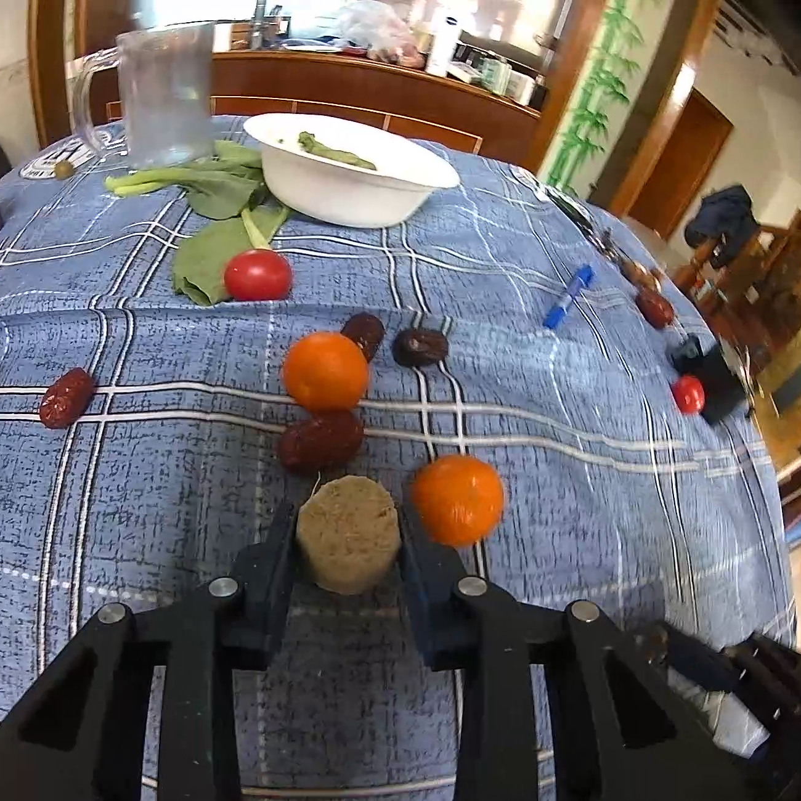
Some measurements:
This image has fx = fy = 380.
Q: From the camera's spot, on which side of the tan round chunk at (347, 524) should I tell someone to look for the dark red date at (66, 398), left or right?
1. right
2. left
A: 2
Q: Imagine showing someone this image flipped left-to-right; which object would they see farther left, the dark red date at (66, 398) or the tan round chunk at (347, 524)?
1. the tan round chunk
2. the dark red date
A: 1
